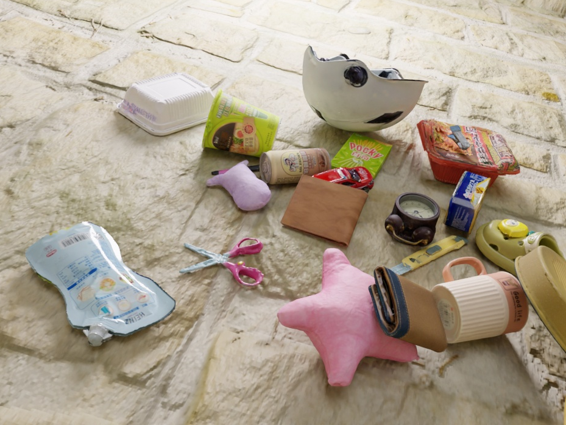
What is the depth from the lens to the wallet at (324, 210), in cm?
89.3
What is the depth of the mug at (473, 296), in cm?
75.8
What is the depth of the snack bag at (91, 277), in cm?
69.4
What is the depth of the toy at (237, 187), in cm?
91.4
